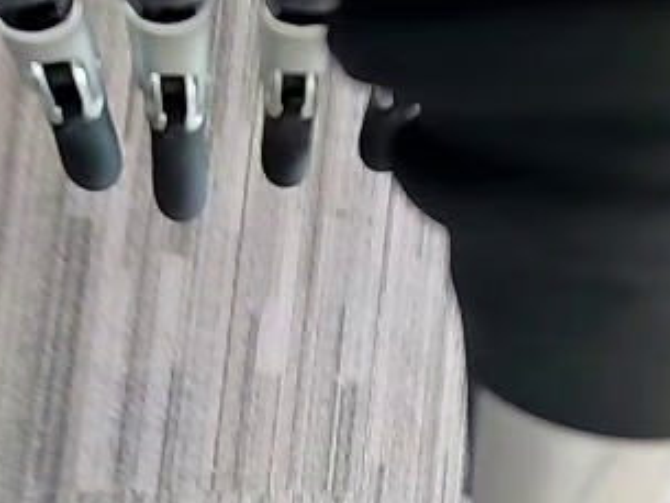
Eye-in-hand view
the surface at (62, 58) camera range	0.13 metres
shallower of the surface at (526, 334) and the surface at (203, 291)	the surface at (526, 334)
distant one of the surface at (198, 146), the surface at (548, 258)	the surface at (198, 146)
